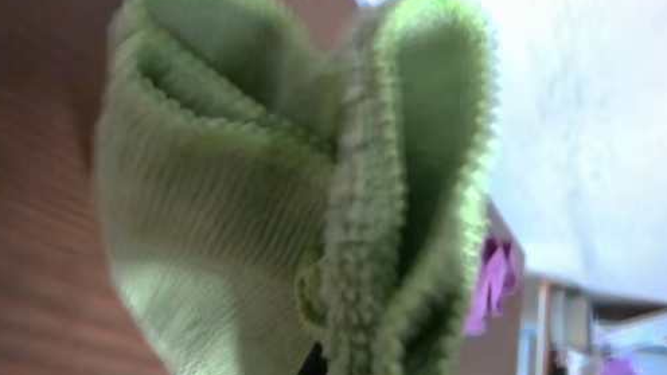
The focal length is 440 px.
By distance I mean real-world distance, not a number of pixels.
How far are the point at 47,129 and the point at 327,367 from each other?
0.163 metres

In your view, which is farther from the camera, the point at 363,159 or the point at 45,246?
the point at 45,246

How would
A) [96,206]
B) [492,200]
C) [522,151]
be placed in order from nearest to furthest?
[96,206] → [522,151] → [492,200]

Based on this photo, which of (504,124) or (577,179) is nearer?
(504,124)

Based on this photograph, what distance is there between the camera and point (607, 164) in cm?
61.7

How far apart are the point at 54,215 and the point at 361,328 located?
160mm

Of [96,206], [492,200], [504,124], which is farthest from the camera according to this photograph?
[492,200]

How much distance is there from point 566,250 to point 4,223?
1.048 meters

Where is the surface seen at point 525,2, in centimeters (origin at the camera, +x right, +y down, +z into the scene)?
(17.3, -16.7, 38.2)

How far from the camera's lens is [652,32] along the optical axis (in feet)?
1.288

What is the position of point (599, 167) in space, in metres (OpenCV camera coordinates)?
(0.397, -0.030, 0.628)

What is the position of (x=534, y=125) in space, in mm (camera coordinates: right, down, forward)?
(262, -81, 553)

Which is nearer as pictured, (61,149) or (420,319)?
(420,319)

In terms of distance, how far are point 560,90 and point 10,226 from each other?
509mm

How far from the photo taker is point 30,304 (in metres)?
0.173

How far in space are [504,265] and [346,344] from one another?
0.637 metres

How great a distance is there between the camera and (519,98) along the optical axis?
508 millimetres

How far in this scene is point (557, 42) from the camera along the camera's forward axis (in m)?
0.420

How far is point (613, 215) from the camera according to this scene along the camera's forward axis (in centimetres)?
77.3

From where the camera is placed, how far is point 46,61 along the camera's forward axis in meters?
0.177

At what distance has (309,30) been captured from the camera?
31.9 centimetres

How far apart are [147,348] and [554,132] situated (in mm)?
537

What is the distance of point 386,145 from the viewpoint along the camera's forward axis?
0.073 m
